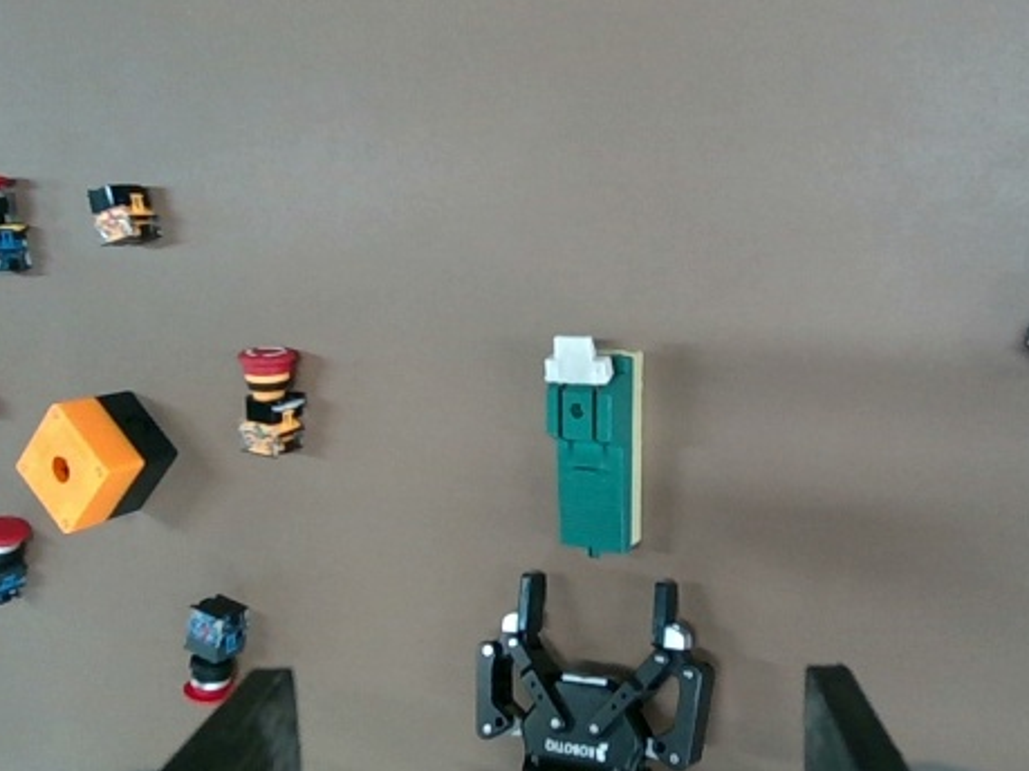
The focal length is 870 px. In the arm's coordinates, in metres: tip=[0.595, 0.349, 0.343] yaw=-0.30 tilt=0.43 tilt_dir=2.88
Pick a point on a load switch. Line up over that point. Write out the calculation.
Load switch: at (599, 456)
Spot straight below the gripper: (850, 408)
Error right in the picture ≈ -0.137 m
Error up in the picture ≈ -0.030 m
Picture right, in the arm's axes = (cos(yaw), sin(yaw)) = (cos(-0.30), sin(-0.30)) = (0.955, -0.296)
Picture up, in the arm's axes = (-sin(yaw), cos(yaw)) = (0.296, 0.955)
Move = error right × picture right + error up × picture up = -0.137 × (0.955, -0.296) + (-0.030) × (0.296, 0.955) = (-0.140, 0.012) m
Target = tip + move = (0.595, 0.349) + (-0.140, 0.012) = (0.455, 0.361) m
Length of the move = √((-0.140)² + 0.012²) = 0.141 m
Already lined up (within 0.02 m)? 0.141 ≥ 0.02, so no
